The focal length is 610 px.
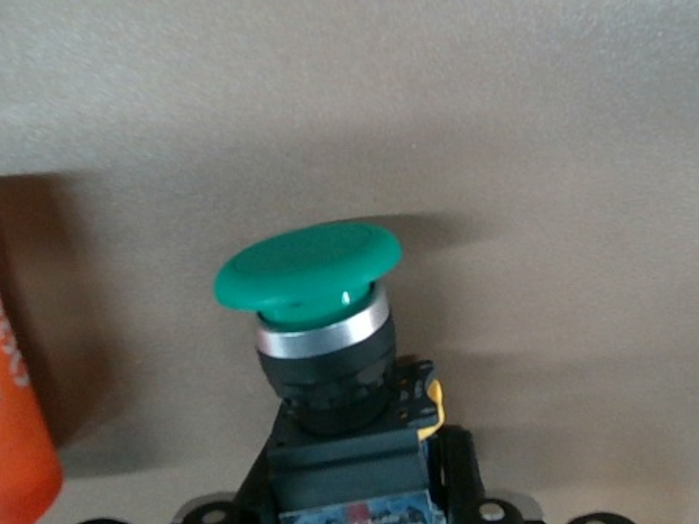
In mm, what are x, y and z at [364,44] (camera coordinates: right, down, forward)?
(3, -48, 130)

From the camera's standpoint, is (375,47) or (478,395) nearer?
(375,47)

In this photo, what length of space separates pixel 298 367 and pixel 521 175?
0.065 meters

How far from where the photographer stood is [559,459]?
0.508ft

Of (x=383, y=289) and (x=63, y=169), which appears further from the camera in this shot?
(x=63, y=169)

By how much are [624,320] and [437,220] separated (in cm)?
5.2

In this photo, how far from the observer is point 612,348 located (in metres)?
0.144

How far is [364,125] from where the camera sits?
5.34 inches

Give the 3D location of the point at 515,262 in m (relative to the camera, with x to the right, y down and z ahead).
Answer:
(0.040, 0.000, 0.140)

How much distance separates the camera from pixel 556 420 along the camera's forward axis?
0.152 meters

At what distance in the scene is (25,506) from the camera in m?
0.148

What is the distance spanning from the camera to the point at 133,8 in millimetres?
135

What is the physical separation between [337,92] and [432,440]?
81mm

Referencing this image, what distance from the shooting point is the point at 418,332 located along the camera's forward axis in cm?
14.9

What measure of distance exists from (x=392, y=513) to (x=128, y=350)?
79 mm

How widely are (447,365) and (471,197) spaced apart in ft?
0.142

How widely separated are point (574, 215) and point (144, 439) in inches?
4.97

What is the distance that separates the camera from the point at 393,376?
13.6cm

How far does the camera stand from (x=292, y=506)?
0.131 meters

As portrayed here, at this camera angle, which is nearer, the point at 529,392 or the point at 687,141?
the point at 687,141

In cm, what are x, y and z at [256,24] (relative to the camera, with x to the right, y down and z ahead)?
(-2.0, -5.2, 13.2)
